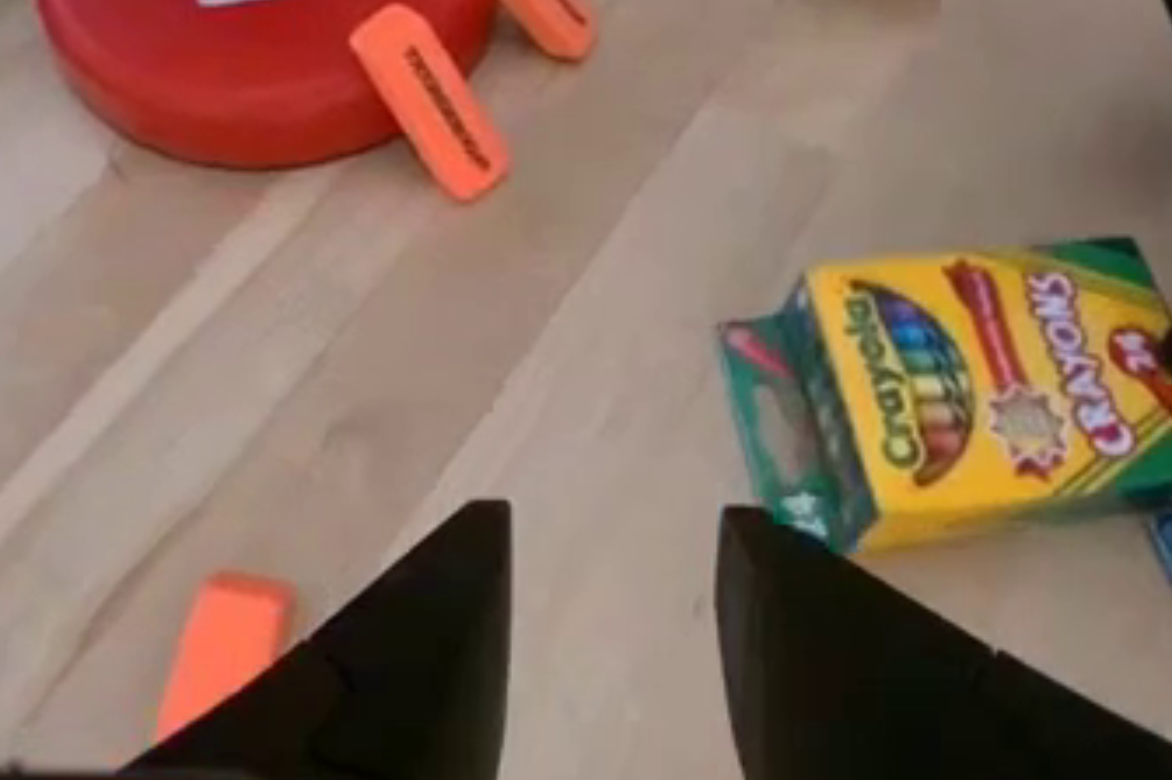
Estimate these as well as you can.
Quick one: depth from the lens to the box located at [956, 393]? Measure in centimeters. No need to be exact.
29 cm.
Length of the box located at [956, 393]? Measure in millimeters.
109 mm.
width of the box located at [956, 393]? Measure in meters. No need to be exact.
0.07 m.
